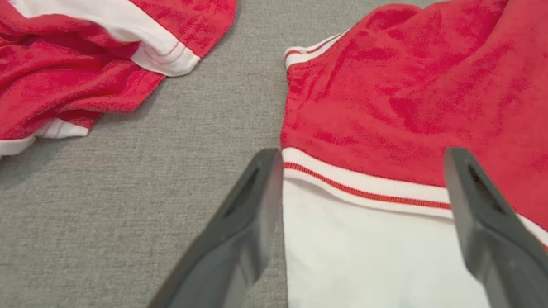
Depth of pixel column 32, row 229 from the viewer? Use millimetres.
Roughly 207 millimetres from the viewpoint.
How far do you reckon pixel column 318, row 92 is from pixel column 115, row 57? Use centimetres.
Looks like 11.9 centimetres.
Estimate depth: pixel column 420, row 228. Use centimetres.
That's 18.4 centimetres.
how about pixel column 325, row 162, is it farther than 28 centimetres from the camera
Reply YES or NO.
NO
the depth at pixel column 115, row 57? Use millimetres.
255 millimetres.
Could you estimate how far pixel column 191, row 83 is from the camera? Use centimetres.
Approximately 25.4 centimetres.
